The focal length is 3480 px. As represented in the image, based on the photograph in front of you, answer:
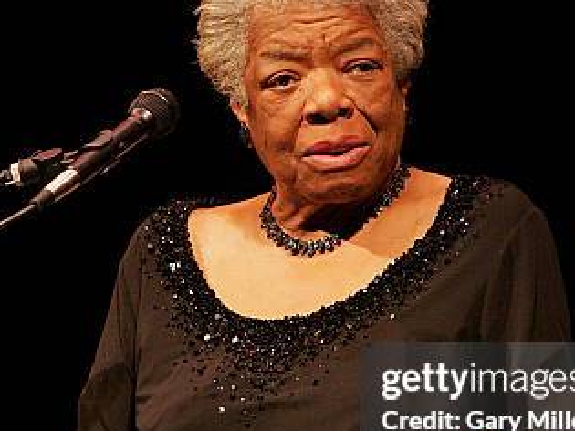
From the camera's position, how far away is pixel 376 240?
542 centimetres

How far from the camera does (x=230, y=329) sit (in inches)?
211

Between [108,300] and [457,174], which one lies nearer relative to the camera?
[457,174]

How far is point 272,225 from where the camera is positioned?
563 cm

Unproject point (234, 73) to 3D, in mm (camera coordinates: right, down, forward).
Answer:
(-84, -224, 5520)

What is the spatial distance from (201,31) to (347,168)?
392mm

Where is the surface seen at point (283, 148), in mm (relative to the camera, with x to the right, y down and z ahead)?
(-6, -103, 5405)

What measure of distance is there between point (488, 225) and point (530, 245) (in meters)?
0.10

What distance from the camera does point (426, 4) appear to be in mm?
5485

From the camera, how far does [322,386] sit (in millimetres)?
5118

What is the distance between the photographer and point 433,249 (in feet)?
17.3

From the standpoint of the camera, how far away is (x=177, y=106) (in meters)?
4.94

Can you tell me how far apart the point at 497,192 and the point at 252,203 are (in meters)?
0.62

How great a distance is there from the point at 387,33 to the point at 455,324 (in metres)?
0.51

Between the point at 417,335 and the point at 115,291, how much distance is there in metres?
0.81

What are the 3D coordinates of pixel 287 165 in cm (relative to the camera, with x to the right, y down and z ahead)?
(0, -8, 543)

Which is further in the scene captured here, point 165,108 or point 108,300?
point 108,300

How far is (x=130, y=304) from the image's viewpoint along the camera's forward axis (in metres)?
5.69

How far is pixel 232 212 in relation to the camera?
5.82 metres

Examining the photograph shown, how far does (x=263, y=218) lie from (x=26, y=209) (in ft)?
3.60
